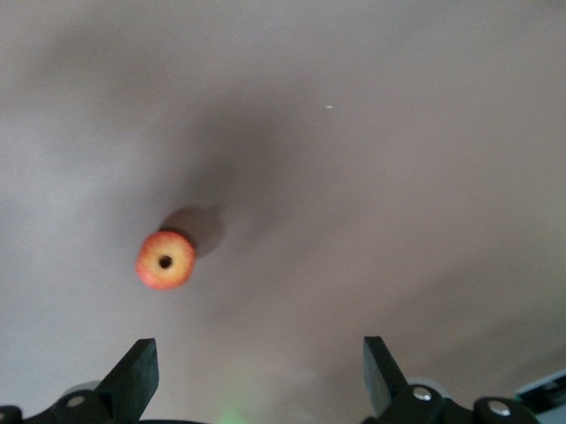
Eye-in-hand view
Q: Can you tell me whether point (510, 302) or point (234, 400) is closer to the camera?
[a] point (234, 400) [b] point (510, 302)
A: [b]
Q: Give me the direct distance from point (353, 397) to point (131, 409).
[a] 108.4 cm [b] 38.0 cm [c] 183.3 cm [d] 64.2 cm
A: [d]
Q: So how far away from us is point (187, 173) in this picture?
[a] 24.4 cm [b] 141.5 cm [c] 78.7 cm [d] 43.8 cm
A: [d]
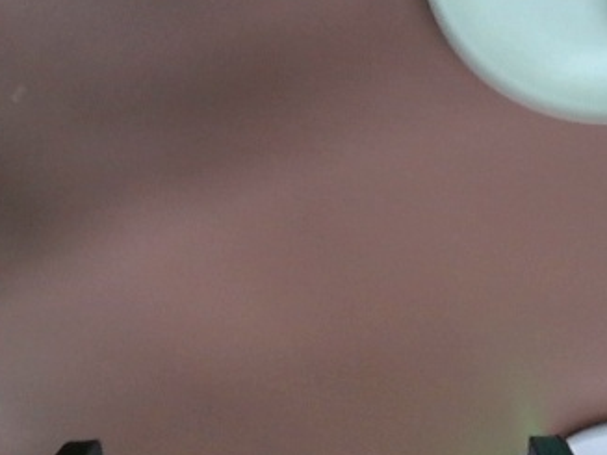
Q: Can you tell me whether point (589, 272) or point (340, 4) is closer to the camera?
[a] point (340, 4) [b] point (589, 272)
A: [a]
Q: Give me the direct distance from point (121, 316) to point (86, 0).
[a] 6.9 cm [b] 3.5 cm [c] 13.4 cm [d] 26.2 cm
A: [d]
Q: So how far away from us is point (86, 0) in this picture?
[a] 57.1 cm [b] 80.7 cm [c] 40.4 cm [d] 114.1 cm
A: [c]
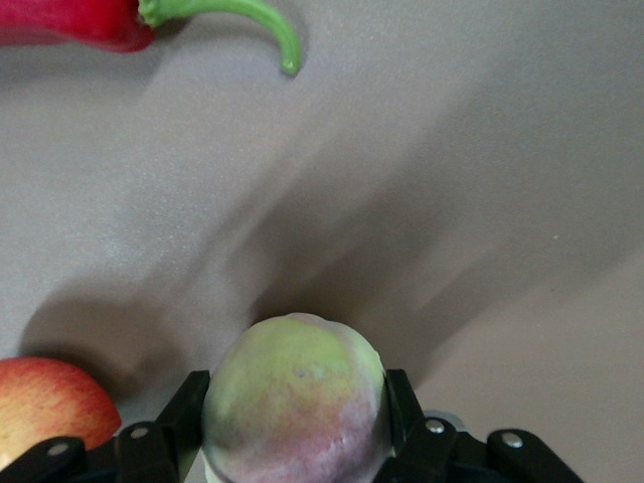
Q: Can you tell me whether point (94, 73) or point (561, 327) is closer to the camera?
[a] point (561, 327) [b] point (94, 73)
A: [b]
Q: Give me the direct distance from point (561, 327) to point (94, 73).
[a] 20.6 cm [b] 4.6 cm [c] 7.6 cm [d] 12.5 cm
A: [a]
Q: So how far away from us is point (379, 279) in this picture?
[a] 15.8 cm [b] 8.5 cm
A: [a]
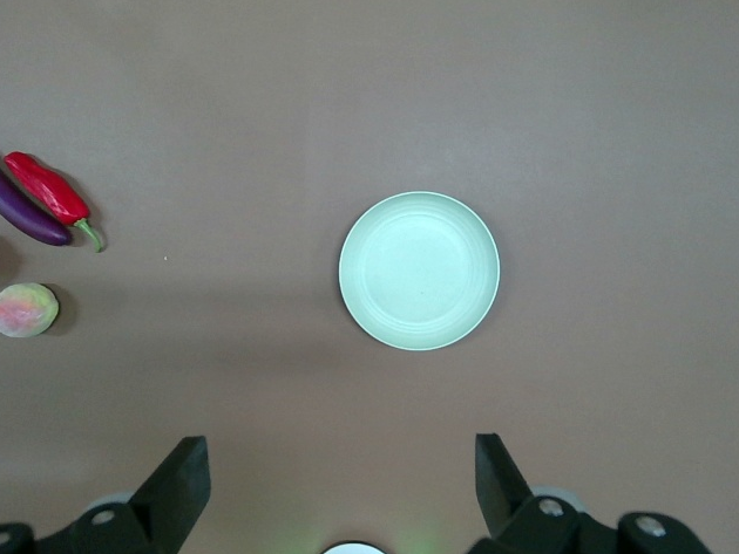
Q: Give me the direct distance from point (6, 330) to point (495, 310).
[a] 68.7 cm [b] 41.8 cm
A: [a]
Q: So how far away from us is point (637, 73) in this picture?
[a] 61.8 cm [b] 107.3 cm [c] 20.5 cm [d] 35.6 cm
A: [a]
